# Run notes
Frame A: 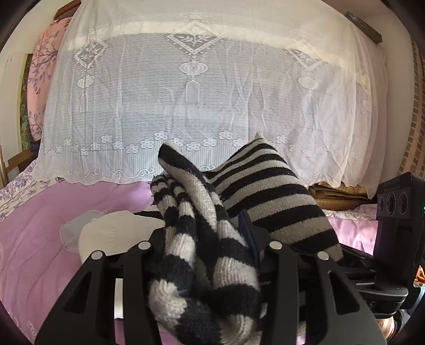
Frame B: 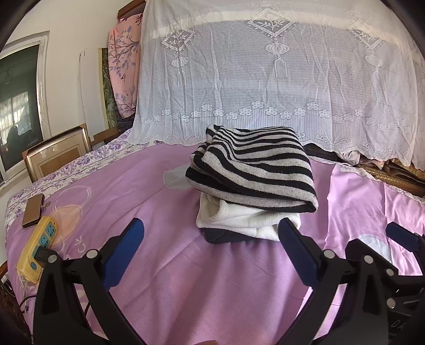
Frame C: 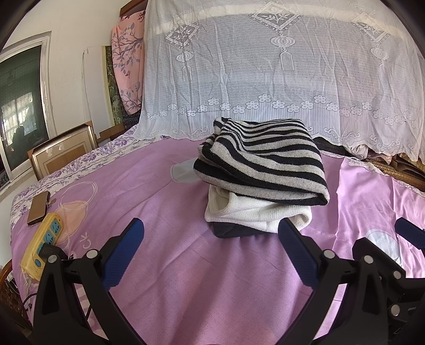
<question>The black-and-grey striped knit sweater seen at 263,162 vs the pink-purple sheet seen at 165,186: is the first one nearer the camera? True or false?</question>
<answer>True.</answer>
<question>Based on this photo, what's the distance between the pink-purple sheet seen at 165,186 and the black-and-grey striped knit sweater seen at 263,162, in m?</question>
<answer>About 0.280 m.</answer>
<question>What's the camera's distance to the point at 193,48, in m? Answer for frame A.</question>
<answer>Close to 0.454 m.</answer>
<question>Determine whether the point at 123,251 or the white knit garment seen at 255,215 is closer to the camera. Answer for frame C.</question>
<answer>the point at 123,251</answer>
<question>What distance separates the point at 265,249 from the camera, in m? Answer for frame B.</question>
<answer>0.253 m.</answer>
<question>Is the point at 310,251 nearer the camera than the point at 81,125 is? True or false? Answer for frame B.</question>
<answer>True.</answer>
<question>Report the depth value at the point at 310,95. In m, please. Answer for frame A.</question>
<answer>The camera is 0.502 m from the point at 310,95.</answer>
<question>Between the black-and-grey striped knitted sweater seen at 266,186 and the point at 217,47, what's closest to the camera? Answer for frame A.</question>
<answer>the black-and-grey striped knitted sweater seen at 266,186</answer>
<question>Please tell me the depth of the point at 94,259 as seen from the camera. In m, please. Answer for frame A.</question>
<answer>0.060 m or so.</answer>
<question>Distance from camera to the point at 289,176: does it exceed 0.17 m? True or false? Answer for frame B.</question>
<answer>True.</answer>
